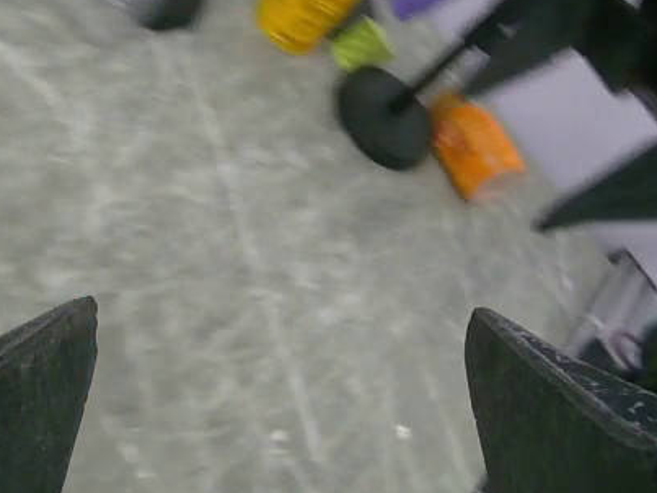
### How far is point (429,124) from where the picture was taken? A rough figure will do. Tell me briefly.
Estimated at 65 cm.

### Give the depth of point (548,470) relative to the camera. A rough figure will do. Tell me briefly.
About 10 cm.

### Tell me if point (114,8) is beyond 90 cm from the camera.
Nope

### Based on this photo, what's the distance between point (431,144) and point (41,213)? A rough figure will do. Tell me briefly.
Straight line: 38 cm.

